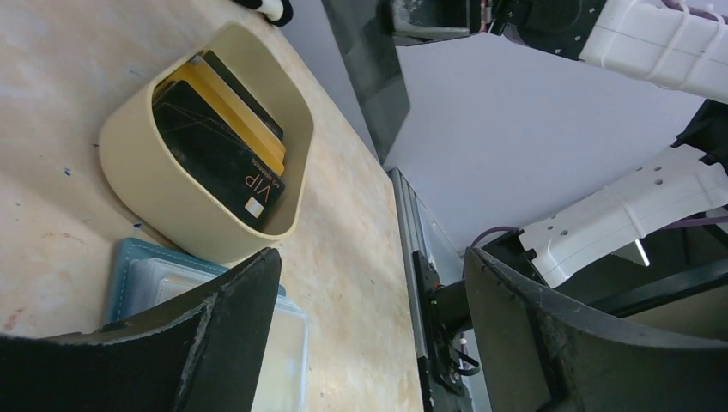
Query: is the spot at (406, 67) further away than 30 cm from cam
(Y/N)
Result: Y.
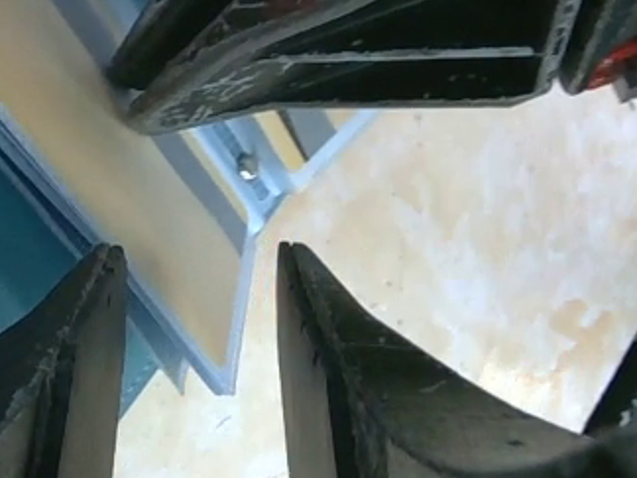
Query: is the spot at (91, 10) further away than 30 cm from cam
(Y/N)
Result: N.
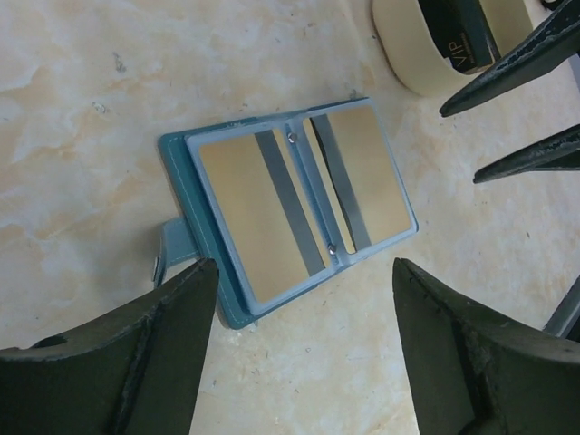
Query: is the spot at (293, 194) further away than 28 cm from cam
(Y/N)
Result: N.
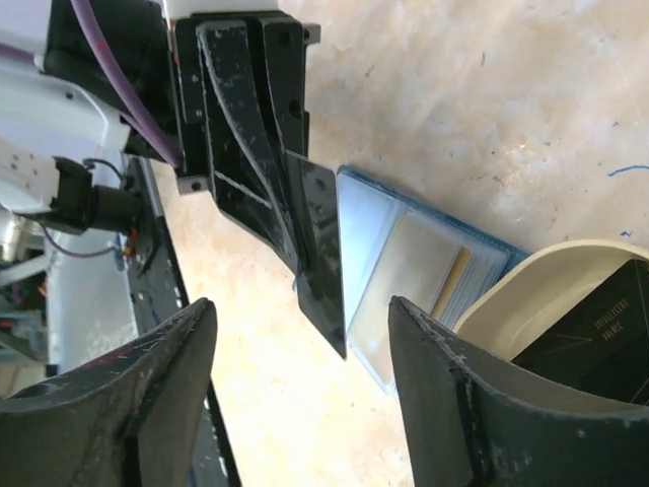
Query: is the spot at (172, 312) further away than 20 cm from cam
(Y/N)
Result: Y.
